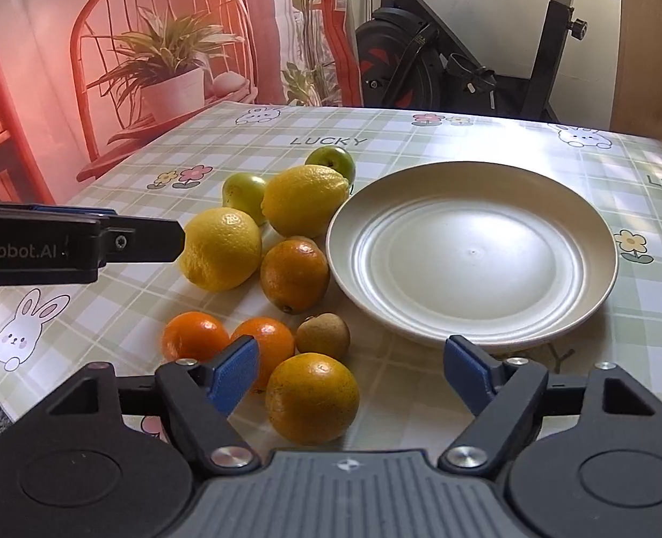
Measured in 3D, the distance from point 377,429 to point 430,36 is 1.162 metres.
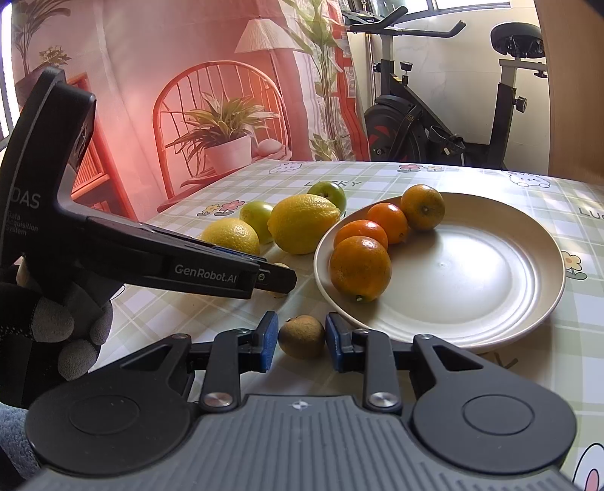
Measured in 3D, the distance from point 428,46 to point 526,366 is 1.424 metres.
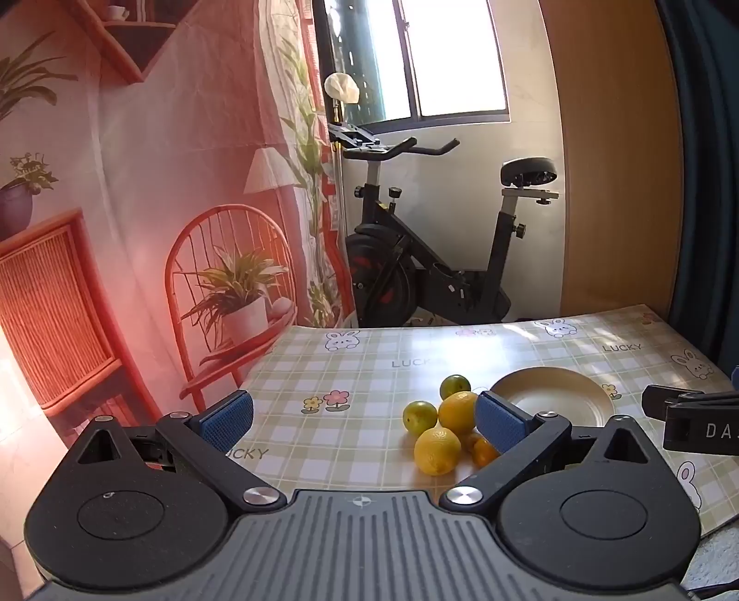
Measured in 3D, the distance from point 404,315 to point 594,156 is 1.001 metres.
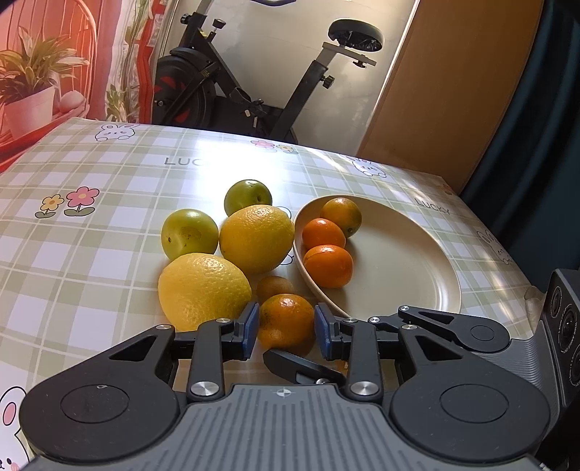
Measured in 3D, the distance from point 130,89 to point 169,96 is 0.258 metres.
